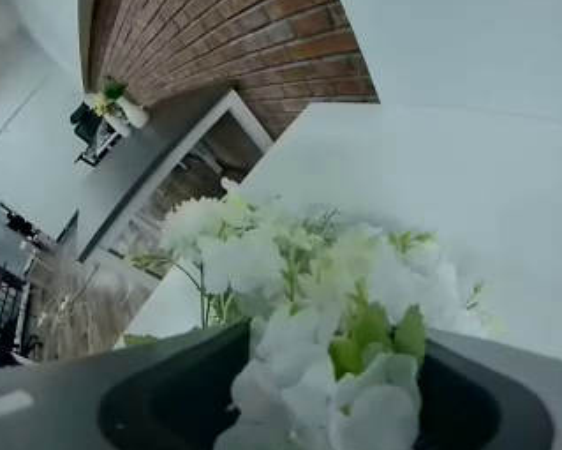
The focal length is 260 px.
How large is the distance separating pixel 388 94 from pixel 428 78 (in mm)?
70

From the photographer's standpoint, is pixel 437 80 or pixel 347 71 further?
pixel 347 71

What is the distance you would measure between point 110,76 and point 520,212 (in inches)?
105.96

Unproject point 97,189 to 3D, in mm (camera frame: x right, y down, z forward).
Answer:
(-842, -147, 1106)

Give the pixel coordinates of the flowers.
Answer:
(344,412)

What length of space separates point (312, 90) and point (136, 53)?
1118 mm

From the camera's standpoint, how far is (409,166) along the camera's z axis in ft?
0.860

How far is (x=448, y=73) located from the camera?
22.1 centimetres

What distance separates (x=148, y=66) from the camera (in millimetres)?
1220

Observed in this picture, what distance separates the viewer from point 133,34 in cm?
100.1

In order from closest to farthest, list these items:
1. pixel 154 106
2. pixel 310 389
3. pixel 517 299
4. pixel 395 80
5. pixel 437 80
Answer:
pixel 310 389
pixel 517 299
pixel 437 80
pixel 395 80
pixel 154 106

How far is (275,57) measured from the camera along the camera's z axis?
64.5 cm

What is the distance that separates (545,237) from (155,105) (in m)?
1.775

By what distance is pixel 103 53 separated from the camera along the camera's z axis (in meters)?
1.486

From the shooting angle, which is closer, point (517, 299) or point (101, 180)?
point (517, 299)

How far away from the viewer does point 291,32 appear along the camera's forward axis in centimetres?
53.7

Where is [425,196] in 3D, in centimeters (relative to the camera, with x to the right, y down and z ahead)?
(14.2, -2.7, 23.4)

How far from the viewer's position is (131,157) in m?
1.051
